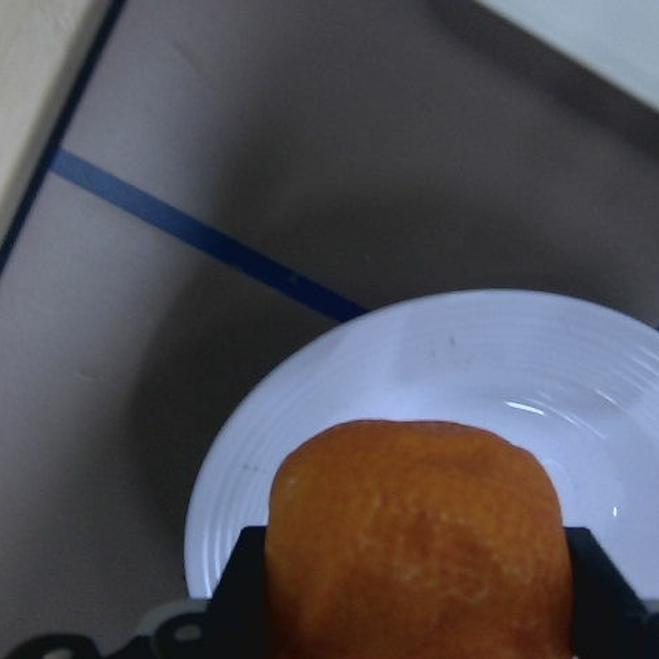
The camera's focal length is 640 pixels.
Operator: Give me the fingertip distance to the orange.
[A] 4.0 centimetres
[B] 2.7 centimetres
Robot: A
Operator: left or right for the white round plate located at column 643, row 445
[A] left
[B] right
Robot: B
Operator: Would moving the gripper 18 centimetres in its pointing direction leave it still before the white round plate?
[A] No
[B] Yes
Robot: A
